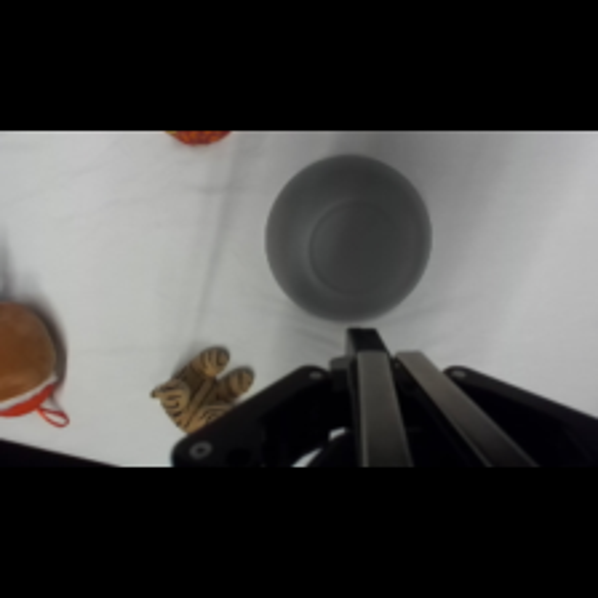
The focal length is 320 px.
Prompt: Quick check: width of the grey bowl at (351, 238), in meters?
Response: 0.15 m

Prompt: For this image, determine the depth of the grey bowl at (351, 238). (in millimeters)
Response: 287 mm

